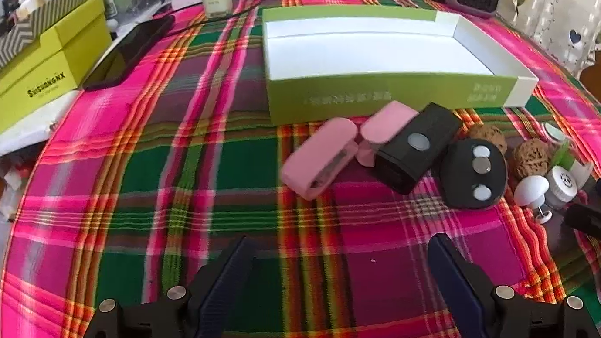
A curtain is lowered over the photo from its top edge. Which of the dark phone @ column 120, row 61 or the pink clip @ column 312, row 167 gets covered first?
The dark phone.
If the robot collected items in top-down order as shown in the photo, which of the dark phone or the pink clip would be collected later?
The pink clip.
If a photographer sorted just the dark phone and the pink clip into near and far layers, would the dark phone go in the background or the foreground?
The background.
Consider two statements: the pink clip is to the right of the dark phone, and the pink clip is to the left of the dark phone. Which statement fails, the first claim or the second claim?
The second claim.
With x increasing toward the image's left edge, which of the dark phone or the pink clip has the larger x?
The dark phone.
To touch the dark phone, would the camera have to travel farther than the pink clip is from it?
Yes.
